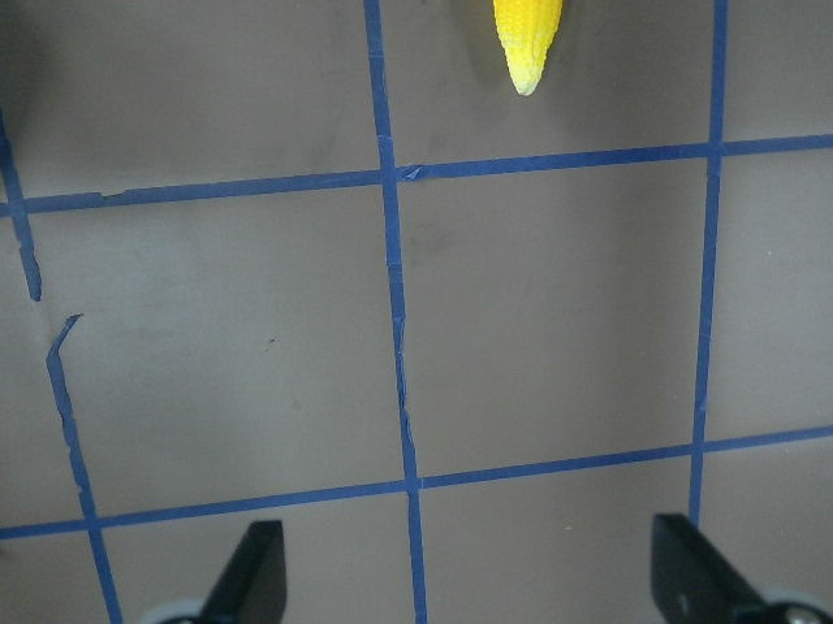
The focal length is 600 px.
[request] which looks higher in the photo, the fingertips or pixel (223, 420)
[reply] Pixel (223, 420).
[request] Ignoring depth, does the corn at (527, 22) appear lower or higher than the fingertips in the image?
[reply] Higher.
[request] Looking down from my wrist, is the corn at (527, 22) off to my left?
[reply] no
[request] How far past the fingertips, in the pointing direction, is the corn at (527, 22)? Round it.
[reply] About 9in.
